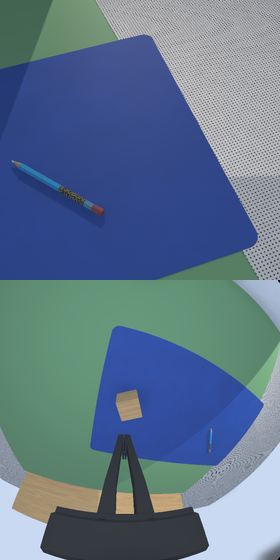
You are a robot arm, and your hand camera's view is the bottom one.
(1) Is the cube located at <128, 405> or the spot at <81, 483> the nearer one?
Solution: The cube located at <128, 405> is closer.
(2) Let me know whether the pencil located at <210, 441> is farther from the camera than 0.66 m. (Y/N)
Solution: N.
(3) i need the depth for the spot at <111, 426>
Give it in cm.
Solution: Somewhere near 35.3 cm.
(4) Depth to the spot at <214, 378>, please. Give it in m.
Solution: Depth: 0.293 m.
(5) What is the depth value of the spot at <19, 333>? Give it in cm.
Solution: Roughly 16.2 cm from the viewpoint.
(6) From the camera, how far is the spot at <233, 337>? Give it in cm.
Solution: Its depth is about 22.7 cm.
